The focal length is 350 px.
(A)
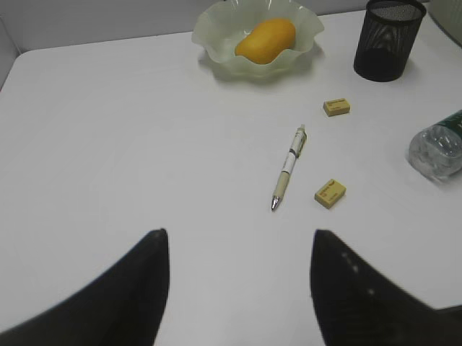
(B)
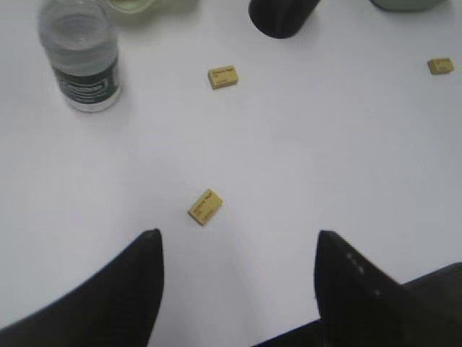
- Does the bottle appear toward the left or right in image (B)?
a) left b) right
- a
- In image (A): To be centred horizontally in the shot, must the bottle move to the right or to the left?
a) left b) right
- a
